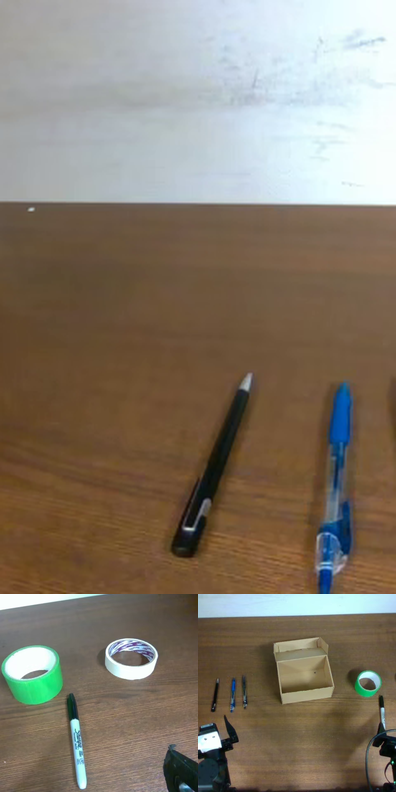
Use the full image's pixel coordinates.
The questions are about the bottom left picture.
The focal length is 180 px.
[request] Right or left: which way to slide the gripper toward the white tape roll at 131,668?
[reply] right
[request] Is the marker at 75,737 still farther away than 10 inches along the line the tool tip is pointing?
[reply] nope
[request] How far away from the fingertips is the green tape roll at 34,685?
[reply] ~0.177 metres
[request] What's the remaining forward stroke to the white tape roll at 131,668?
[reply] ~0.214 metres
